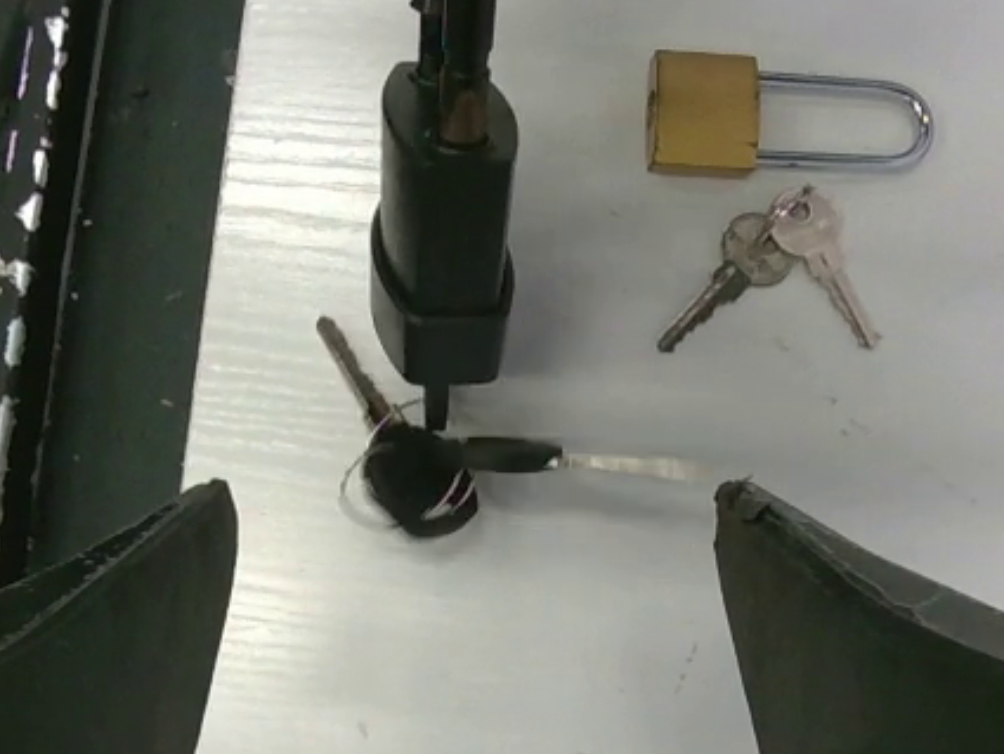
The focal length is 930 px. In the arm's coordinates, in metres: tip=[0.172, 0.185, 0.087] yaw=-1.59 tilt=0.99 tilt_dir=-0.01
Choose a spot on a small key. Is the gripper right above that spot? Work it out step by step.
Small key: pixel (804, 221)
Spot straight below the gripper: (479, 497)
Error right in the picture ≈ 0.083 m
Error up in the picture ≈ 0.070 m
Picture right, in the arm's axes = (cos(yaw), sin(yaw)) = (cos(-1.59), sin(-1.59)) = (-0.019, -1.000)
Picture up, in the arm's axes = (-sin(yaw), cos(yaw)) = (1.000, -0.019)
Move = error right × picture right + error up × picture up = 0.083 × (-0.019, -1.000) + 0.070 × (1.000, -0.019) = (0.068, -0.084) m
New position = tip + move = (0.172, 0.185) + (0.068, -0.084) = (0.240, 0.101) m
Distance to move = √(0.068² + (-0.084)²) = 0.108 m
Lined up (within 0.02 m)? 0.108 ≥ 0.02, so no
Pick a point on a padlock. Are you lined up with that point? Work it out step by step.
Padlock: pixel (705, 95)
Spot straight below the gripper: (479, 497)
Error right in the picture ≈ 0.056 m
Error up in the picture ≈ 0.098 m
Picture right, in the arm's axes = (cos(yaw), sin(yaw)) = (cos(-1.59), sin(-1.59)) = (-0.019, -1.000)
Picture up, in the arm's axes = (-sin(yaw), cos(yaw)) = (1.000, -0.019)
Move = error right × picture right + error up × picture up = 0.056 × (-0.019, -1.000) + 0.098 × (1.000, -0.019) = (0.097, -0.058) m
New position = tip + move = (0.172, 0.185) + (0.097, -0.058) = (0.269, 0.127) m
Distance to move = √(0.097² + (-0.058)²) = 0.113 m
Lined up (within 0.02 m)? 0.113 ≥ 0.02, so no
